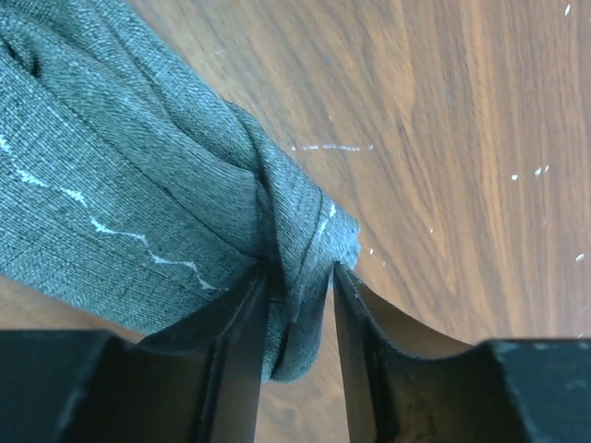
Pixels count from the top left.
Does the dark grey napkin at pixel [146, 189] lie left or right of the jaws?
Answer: Left.
